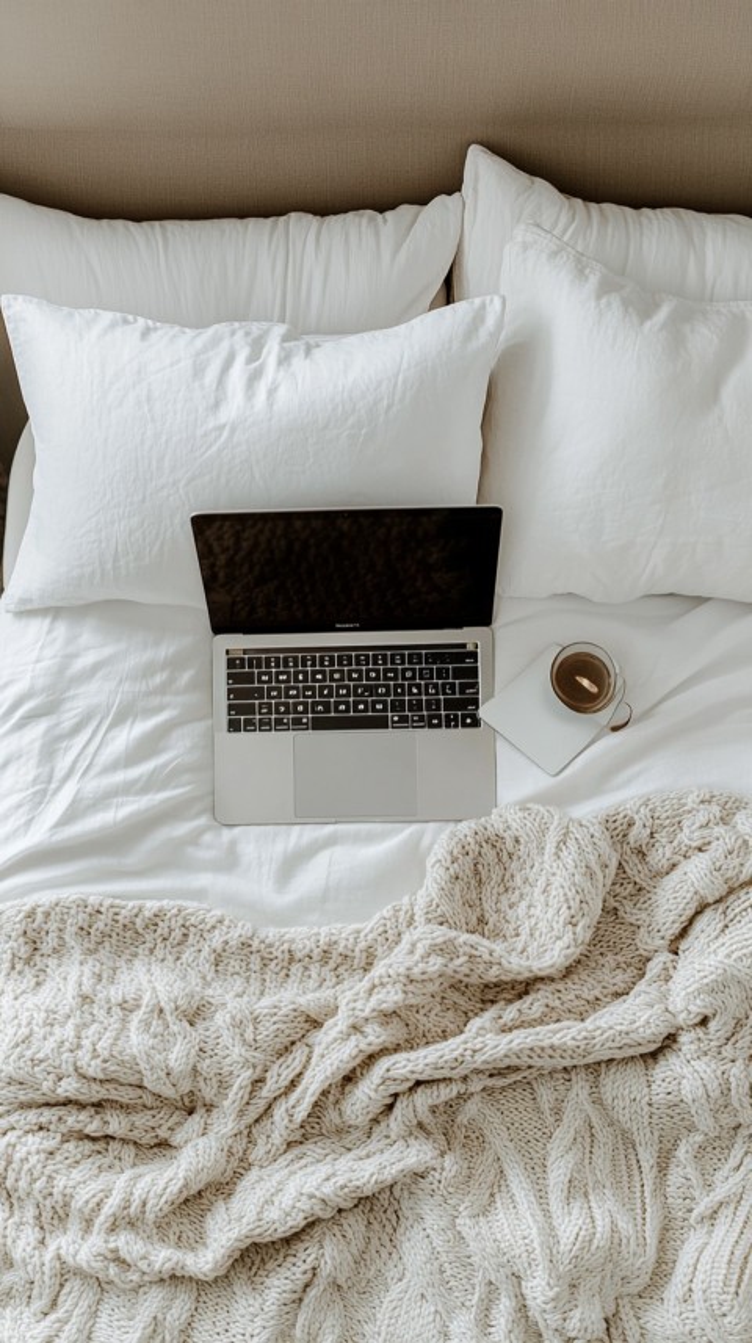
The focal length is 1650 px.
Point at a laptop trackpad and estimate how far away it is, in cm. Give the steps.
Position in the image: (356, 774)
Endpoints: (295, 774), (415, 774)
Apparent span = 415 - 295 = 120 px
Real span ≈ 12.8 cm
Depth = focal length * real span / apparent span = 1650 * 12.8 / 120 = 176.0 cm
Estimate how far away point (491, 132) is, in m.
1.82
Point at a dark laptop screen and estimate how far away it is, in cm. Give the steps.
Position in the image: (348, 569)
Endpoints: (201, 572), (495, 566)
Apparent span = sqrt((495 - 201)^2 + (572 - 566)^2) = 294 px
Real span ≈ 30.8 cm
Depth = focal length * real span / apparent span = 1650 * 30.8 / 294 = 172.9 cm
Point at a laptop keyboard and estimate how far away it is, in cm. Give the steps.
Position in the image: (353, 690)
Endpoints: (227, 690), (478, 687)
Apparent span = sqrt((478 - 227)^2 + (690 - 687)^2) = 251 px
Real span ≈ 26.9 cm
Depth = focal length * real span / apparent span = 1650 * 26.9 / 251 = 176.8 cm
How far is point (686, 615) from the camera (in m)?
1.79
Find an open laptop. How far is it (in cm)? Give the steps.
Position in the image: (351, 663)
Endpoints: (348, 510), (354, 817)
Apparent span = sqrt((354 - 348)^2 + (817 - 510)^2) = 307 px
Real span ≈ 32.7 cm
Depth = focal length * real span / apparent span = 1650 * 32.7 / 307 = 175.7 cm
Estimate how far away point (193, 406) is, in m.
1.70
